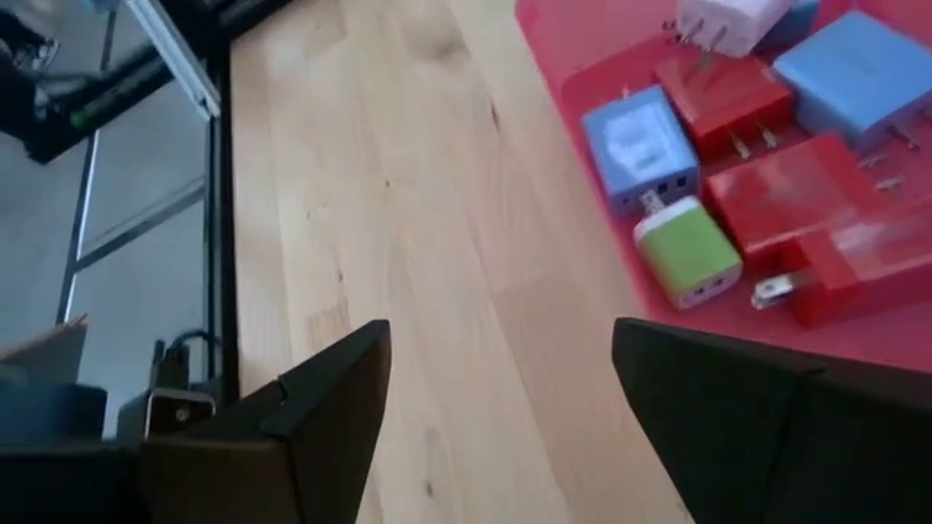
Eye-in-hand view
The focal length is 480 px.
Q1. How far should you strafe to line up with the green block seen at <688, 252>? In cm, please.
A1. 8.8 centimeters to the right to line up with the green block seen at <688, 252>.

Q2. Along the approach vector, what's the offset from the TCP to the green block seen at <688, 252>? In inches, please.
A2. Roughly 4.0 inches.

